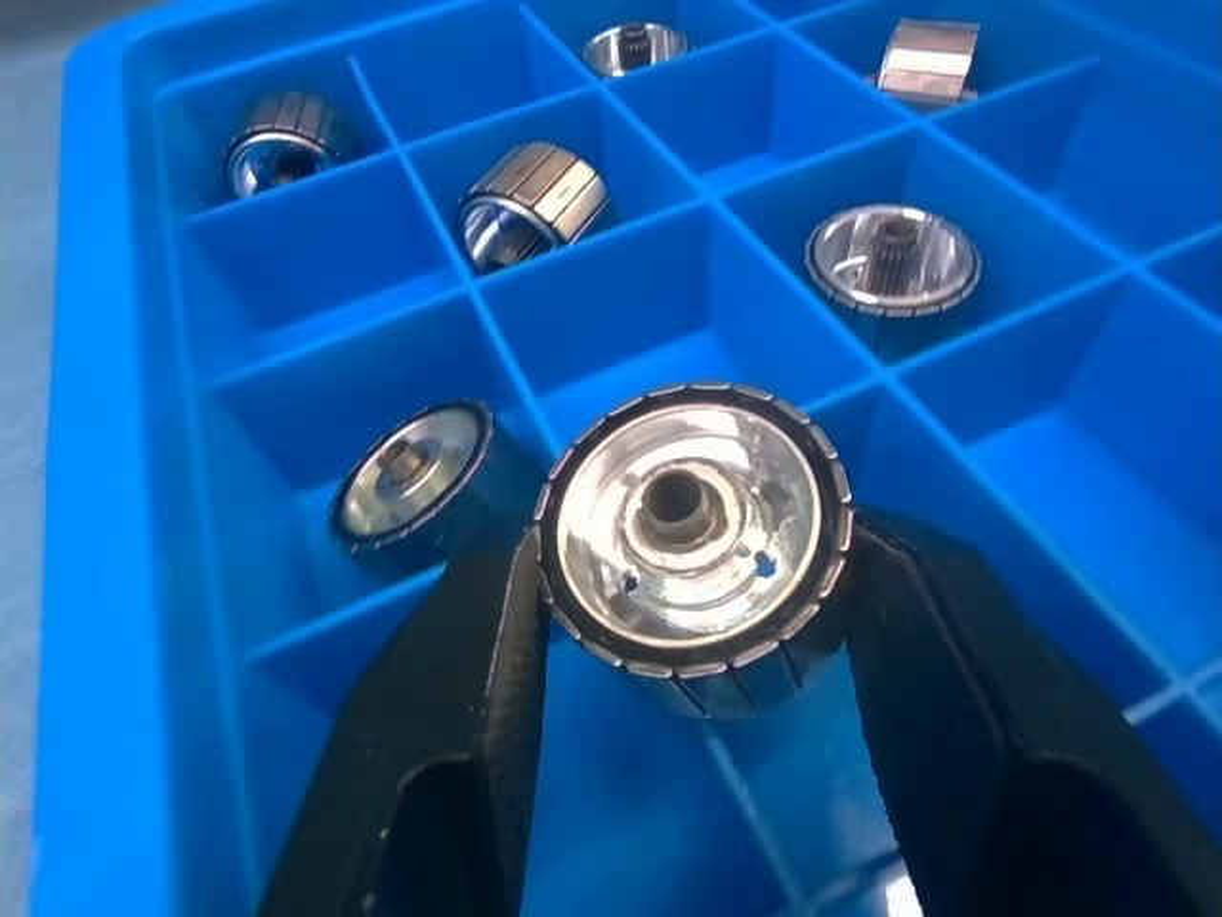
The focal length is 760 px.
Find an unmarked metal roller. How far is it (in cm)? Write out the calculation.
Location: (694, 520)
Endpoints: (668, 706), (711, 384)
Size in pixels = √((711 − 668)² + (706 − 384)²) = 325 px
Real size ≈ 4.3 cm
Distance = focal length × real size / size in pixels = 760 × 4.3 / 325 = 10.1 cm
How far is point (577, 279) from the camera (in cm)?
15.4
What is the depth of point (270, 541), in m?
0.132
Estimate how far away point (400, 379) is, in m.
0.152
